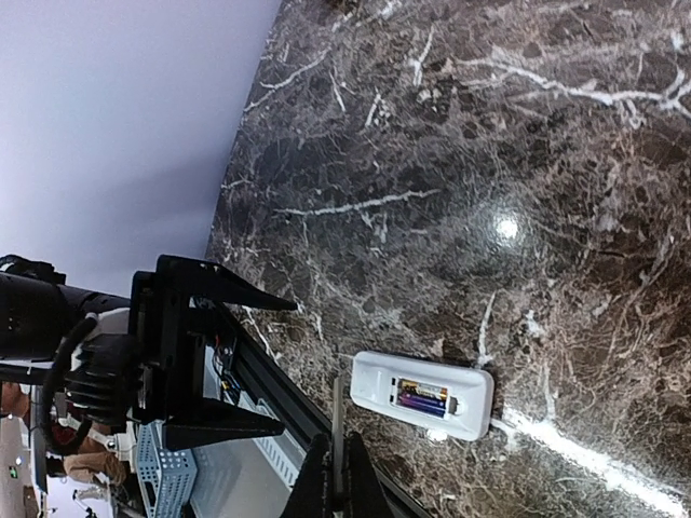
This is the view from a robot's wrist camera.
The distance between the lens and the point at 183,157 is 69.2 cm.
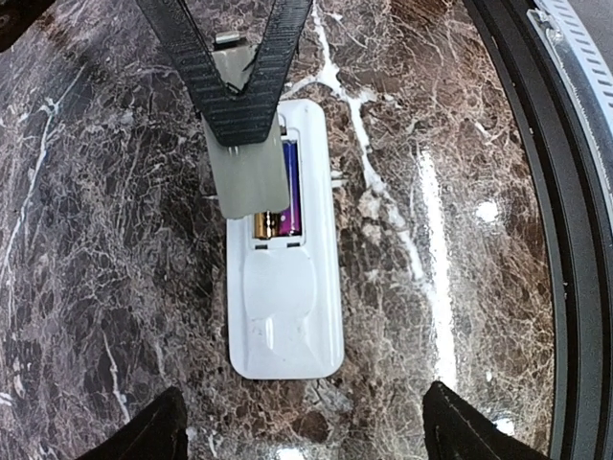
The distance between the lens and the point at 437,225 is 15.1 cm.
